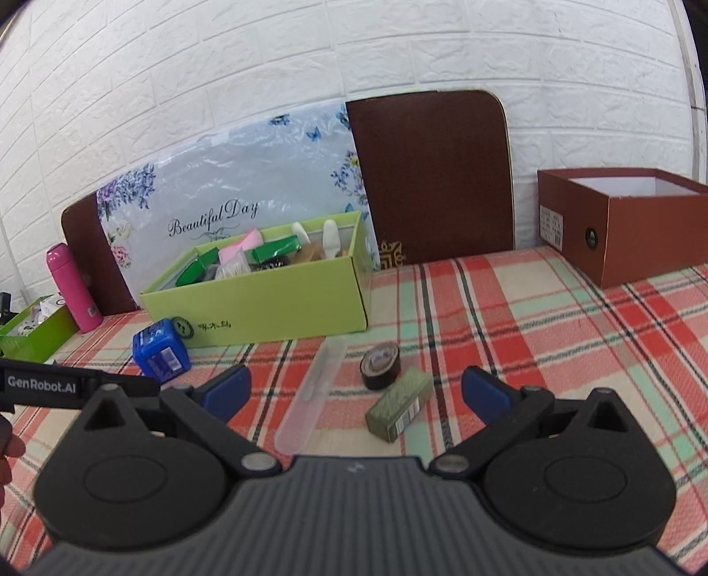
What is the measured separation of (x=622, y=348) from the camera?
0.232 metres

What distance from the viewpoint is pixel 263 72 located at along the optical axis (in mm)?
389

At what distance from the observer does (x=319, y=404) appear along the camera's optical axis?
272mm

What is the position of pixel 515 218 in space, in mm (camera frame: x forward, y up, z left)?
(460, 108, -248)

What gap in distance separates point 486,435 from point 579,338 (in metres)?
0.271

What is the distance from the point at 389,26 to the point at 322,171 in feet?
0.783

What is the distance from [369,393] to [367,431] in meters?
0.042

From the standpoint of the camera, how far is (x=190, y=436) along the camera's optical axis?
0.216 ft

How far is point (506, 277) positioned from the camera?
37.8 centimetres

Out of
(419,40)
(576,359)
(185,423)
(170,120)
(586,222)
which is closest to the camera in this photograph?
(185,423)

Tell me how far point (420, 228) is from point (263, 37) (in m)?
0.372

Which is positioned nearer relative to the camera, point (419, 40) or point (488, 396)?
point (488, 396)

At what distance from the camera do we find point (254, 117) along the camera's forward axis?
16.58 inches

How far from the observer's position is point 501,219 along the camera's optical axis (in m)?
0.440

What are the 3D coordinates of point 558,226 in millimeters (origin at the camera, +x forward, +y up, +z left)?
(389, 86, -281)

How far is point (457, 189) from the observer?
0.429 metres

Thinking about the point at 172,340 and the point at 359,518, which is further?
the point at 172,340

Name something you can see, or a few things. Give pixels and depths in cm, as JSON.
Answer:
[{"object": "green box", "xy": [265, 305], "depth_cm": 34.3}]
